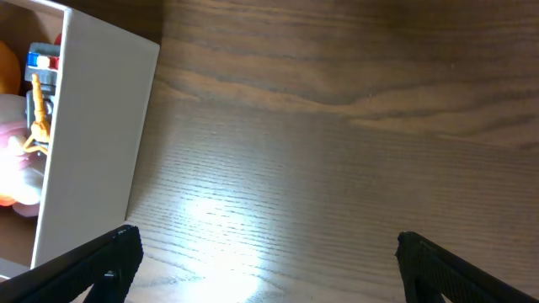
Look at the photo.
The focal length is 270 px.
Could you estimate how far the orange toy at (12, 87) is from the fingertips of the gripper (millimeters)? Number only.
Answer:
293
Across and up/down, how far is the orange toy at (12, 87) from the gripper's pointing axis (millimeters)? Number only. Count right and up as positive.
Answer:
[-234, 20]
